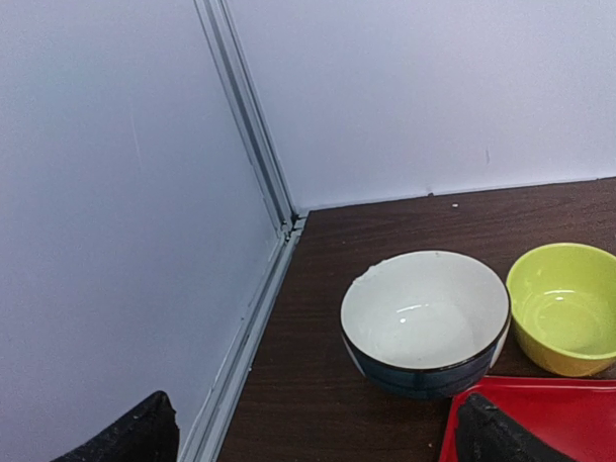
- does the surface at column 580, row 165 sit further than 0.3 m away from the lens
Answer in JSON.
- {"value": true}
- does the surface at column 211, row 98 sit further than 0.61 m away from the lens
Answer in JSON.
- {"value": false}
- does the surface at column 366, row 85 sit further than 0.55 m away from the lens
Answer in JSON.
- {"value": false}
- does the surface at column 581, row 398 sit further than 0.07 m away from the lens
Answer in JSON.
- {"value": true}
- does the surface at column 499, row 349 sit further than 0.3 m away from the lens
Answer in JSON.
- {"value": false}
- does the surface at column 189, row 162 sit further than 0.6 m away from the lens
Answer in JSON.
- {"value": false}
